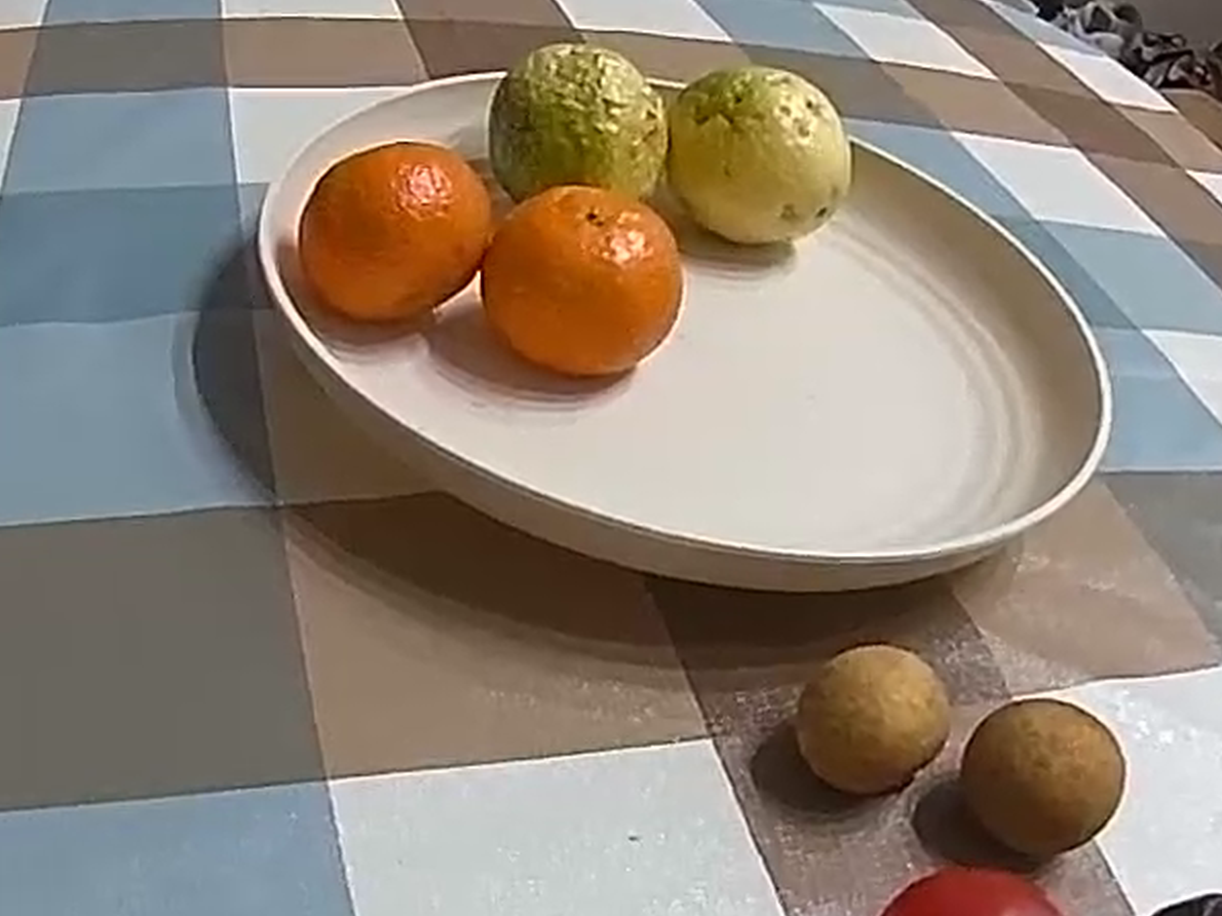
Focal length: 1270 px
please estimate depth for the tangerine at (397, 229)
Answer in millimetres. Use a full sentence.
In this image, the depth of the tangerine at (397, 229) is roughly 239 millimetres.
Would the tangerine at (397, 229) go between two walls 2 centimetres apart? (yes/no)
No
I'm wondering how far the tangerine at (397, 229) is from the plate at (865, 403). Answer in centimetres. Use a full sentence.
The vector from the plate at (865, 403) to the tangerine at (397, 229) has a length of 11 centimetres.
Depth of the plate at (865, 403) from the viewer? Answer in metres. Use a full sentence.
The z-distance from the camera to the plate at (865, 403) is 0.29 metres.
